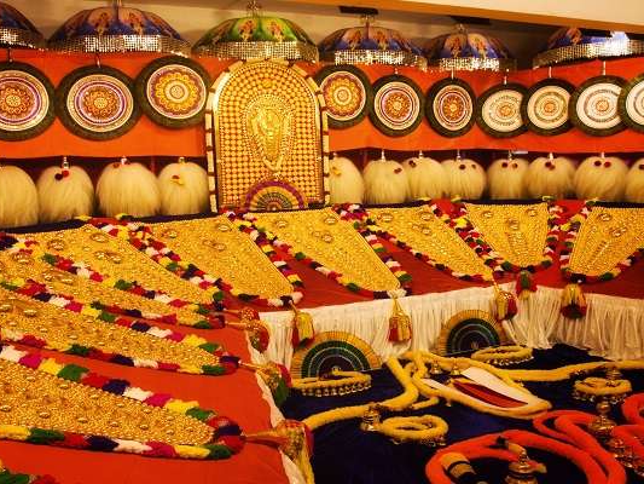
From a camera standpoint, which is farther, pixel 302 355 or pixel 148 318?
pixel 302 355

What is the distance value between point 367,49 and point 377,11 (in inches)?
37.4

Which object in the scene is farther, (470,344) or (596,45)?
(596,45)

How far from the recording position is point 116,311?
2606mm

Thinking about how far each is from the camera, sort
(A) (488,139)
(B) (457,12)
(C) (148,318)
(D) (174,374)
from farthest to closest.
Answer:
(A) (488,139), (B) (457,12), (C) (148,318), (D) (174,374)

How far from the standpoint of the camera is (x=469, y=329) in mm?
4017

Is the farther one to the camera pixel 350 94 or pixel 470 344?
pixel 350 94

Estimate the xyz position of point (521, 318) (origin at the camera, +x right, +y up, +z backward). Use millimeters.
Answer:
(1314, -507, -4213)

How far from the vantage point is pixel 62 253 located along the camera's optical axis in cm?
322

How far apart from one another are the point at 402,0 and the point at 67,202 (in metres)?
2.38

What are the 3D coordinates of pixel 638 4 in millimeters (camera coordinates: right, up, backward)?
(1991, 1496, -4052)

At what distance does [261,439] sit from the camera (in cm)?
156

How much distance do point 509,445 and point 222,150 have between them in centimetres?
278

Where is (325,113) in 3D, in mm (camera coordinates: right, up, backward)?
(26, 983, -4803)

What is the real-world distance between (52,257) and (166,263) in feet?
2.03

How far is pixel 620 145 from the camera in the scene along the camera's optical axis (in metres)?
5.17

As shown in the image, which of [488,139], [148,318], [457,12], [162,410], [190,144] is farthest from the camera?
[488,139]

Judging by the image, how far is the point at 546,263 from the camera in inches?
170

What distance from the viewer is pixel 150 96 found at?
169 inches

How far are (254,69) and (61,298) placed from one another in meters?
2.63

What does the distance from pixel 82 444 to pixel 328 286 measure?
251 cm

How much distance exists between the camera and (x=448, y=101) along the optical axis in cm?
549

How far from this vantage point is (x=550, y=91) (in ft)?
17.9
